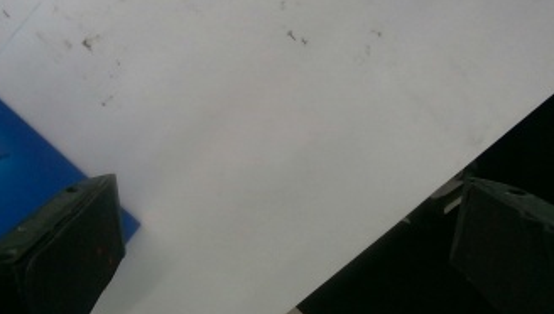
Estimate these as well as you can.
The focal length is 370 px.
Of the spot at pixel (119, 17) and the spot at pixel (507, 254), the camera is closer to the spot at pixel (507, 254).
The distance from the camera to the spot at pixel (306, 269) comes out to thirty centimetres.
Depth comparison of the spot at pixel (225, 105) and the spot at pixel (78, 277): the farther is the spot at pixel (225, 105).
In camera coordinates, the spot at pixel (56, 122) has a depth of twenty-five centimetres.
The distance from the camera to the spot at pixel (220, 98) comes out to twenty-six centimetres.
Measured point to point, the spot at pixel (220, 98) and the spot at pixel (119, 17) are nine centimetres apart.
